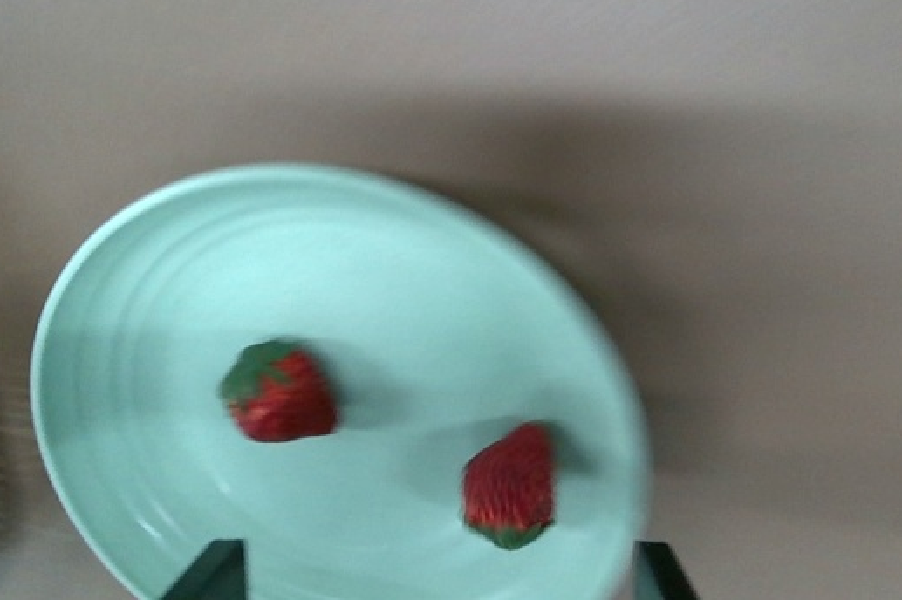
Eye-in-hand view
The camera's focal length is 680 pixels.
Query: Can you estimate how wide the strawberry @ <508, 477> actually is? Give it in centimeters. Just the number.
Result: 2.8
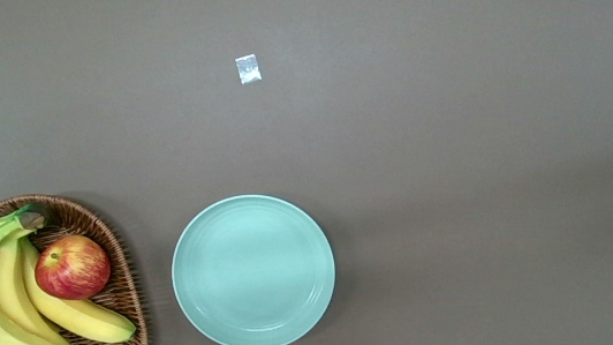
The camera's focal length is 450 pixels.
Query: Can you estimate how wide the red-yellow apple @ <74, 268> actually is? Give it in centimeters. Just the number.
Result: 7.7
